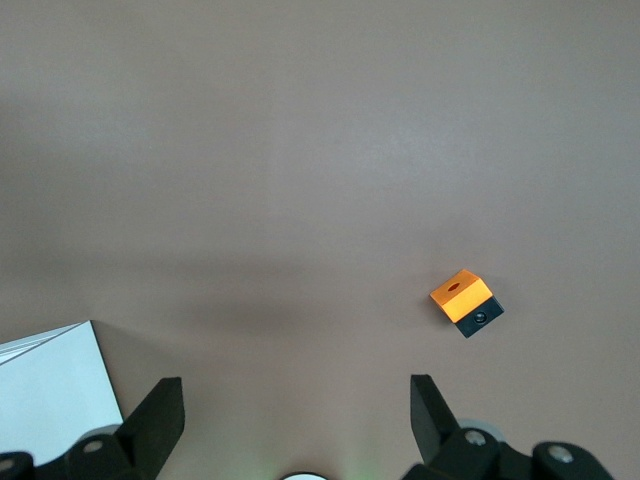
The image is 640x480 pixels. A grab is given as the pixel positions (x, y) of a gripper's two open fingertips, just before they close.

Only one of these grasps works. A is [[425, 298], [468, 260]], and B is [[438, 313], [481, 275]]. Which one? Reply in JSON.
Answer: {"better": "B", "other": "slips"}

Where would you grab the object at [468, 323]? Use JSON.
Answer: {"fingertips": [[443, 320], [489, 286]]}

